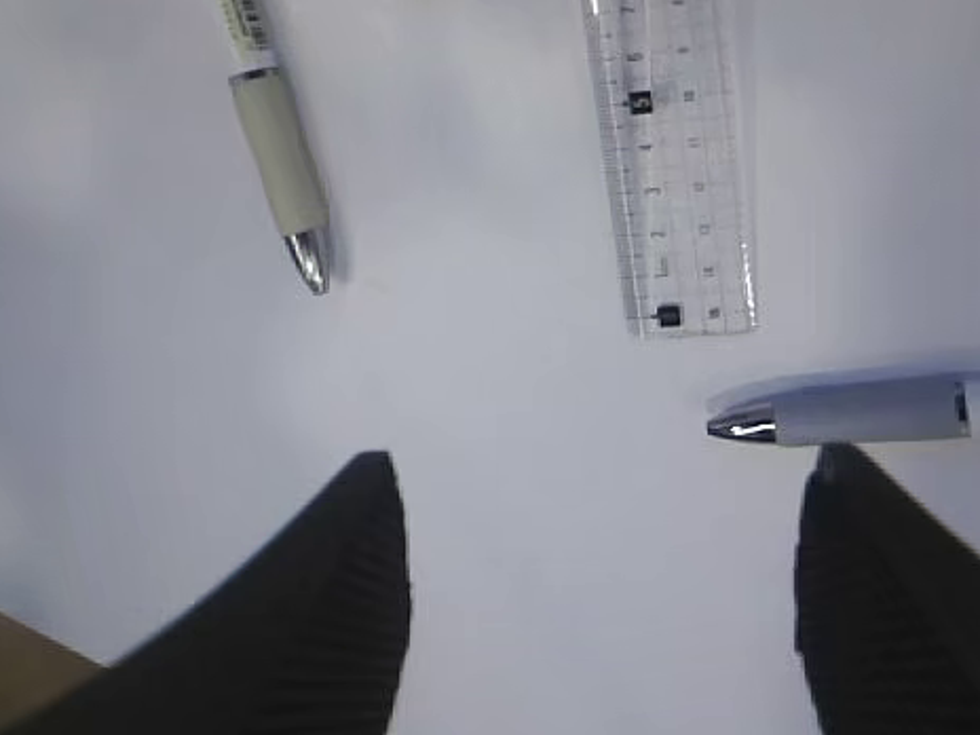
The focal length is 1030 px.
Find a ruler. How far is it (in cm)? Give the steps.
Position in the image: (653, 9)
Endpoints: (593, 67), (728, 58)
Size in pixels = √((728 - 593)² + (67 - 58)²) = 135 px
Physical size ≈ 3.0 cm
Distance = focal length × physical size / size in pixels = 1030 × 3.0 / 135 = 22.9 cm
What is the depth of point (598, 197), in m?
0.239
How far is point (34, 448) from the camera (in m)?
0.304
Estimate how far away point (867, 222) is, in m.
0.224
